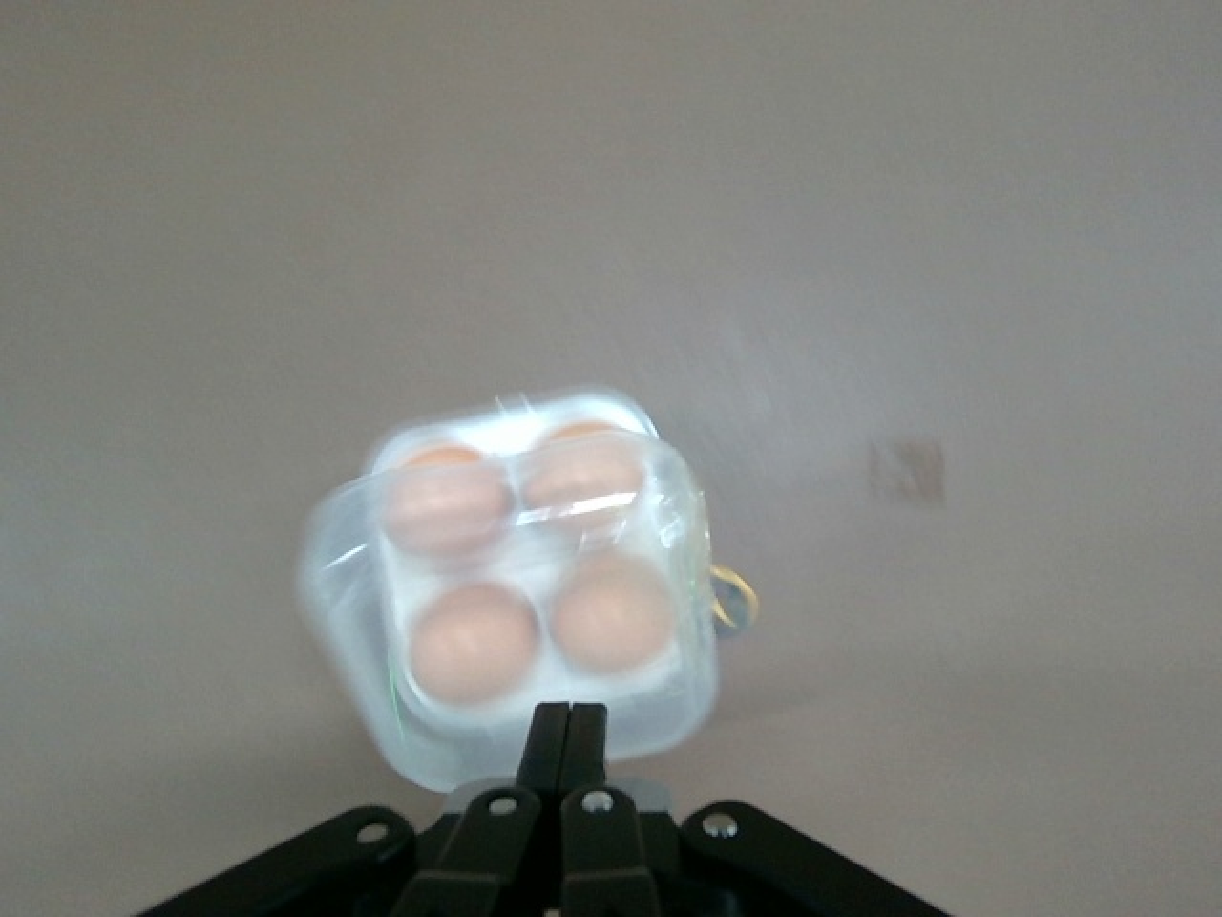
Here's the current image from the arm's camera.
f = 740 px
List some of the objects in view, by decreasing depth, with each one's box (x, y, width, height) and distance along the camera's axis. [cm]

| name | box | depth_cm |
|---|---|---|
| brown egg | [521, 420, 124, 115] | 23.8 |
| brown egg | [384, 445, 128, 111] | 23.1 |
| brown egg | [550, 552, 126, 122] | 22.8 |
| brown egg | [409, 583, 129, 122] | 22.8 |

